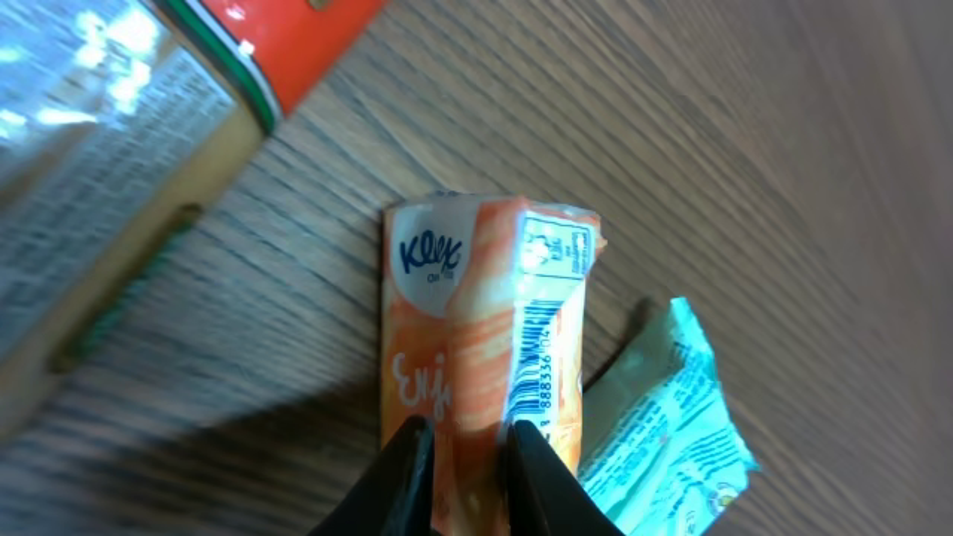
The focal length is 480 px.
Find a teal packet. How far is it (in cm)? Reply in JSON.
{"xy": [666, 463], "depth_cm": 16.1}
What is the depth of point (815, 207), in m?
0.29
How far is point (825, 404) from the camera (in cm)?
29.2
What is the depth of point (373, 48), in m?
0.13
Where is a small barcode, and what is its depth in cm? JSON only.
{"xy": [530, 401], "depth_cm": 9.0}
